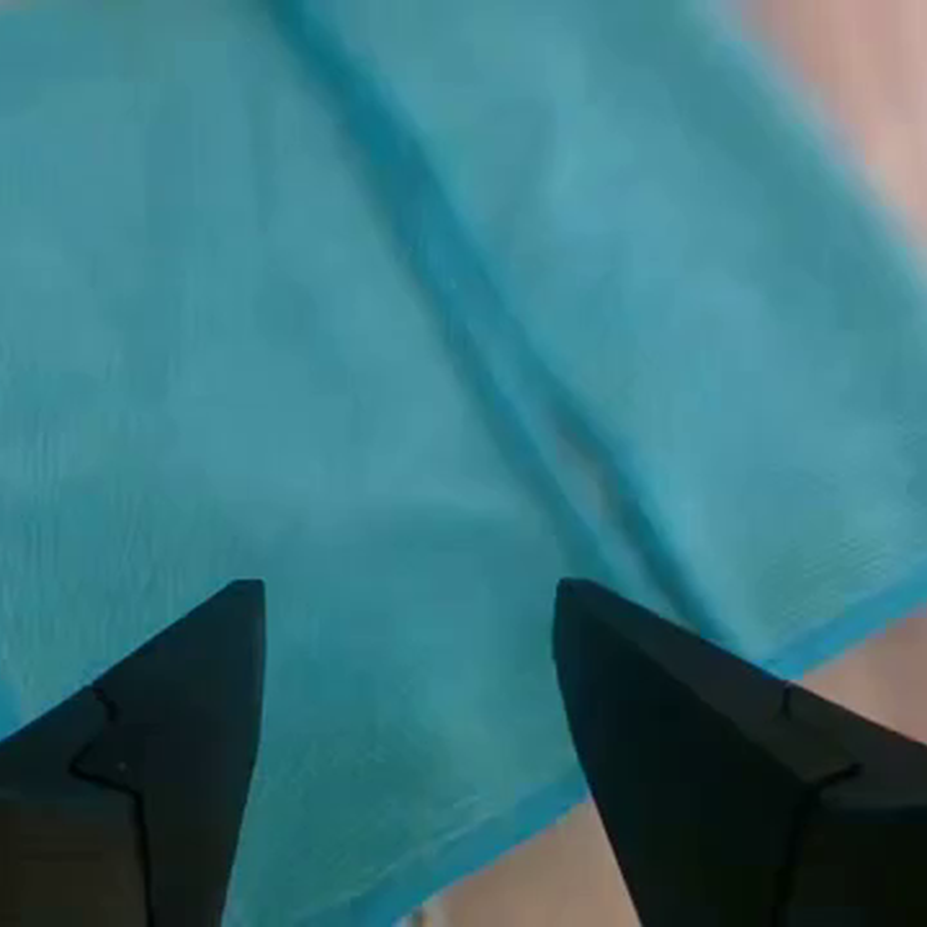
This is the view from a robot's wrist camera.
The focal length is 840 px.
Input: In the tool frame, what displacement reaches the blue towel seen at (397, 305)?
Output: left 0.1 cm, up 2.7 cm, forward 7.4 cm
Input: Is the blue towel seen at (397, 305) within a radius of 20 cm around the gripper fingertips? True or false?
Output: true
